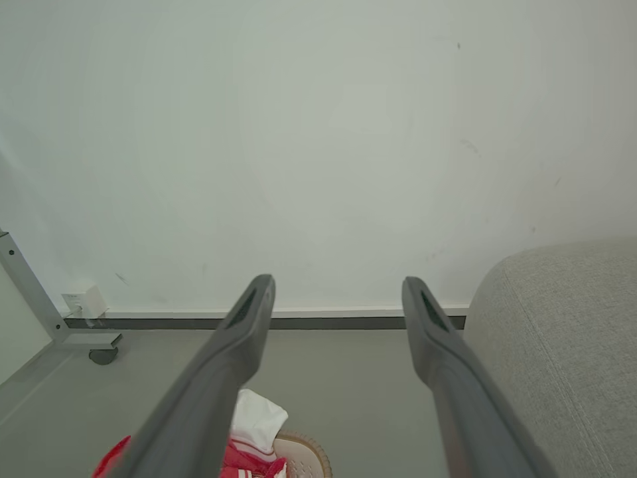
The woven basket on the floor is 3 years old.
### I want to know how far the spot @ x=247, y=439 is from the spot at pixel x=243, y=114. Tell me briefly.
Looks like 56.2 cm.

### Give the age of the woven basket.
3 years

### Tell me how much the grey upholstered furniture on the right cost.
I can't tell its price from the photo.

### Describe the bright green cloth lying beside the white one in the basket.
The cloth beside the white one is red with some white, not green.

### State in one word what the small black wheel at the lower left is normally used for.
Rolling

